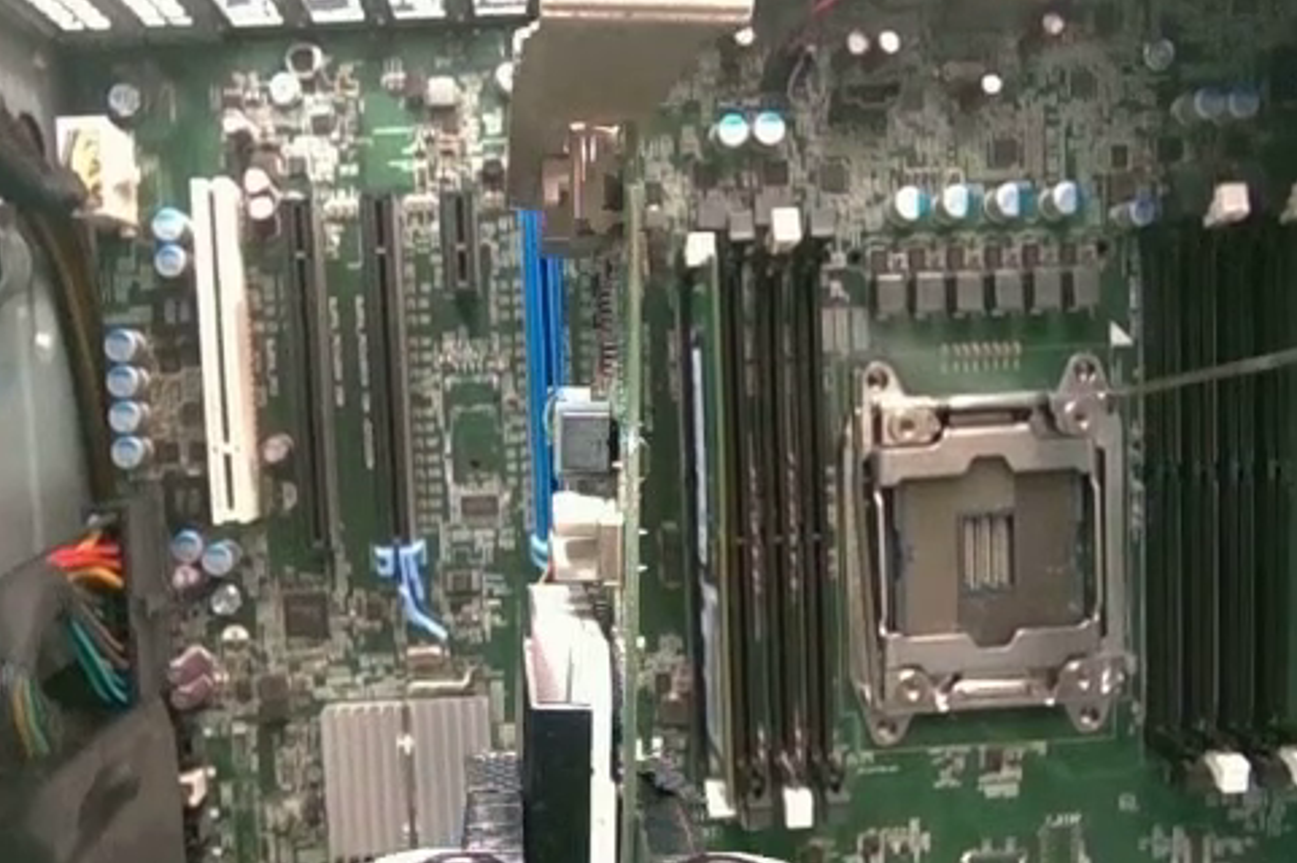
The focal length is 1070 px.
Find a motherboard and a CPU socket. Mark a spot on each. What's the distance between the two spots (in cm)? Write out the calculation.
Motherboard: at (972, 616), depth ≈ 28.2 cm
CPU socket: at (985, 529), depth ≈ 28.2 cm
Difference across the image ≈ 2.3 cm
Depth difference = 28.2 - 28.2 = 0.0 cm
Distance = √(difference across the image² + depth difference²) = √(2.3² + 0.0²) = 2.3 cm
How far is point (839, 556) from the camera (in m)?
0.28
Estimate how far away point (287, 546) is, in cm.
28.1
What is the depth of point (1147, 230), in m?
0.28
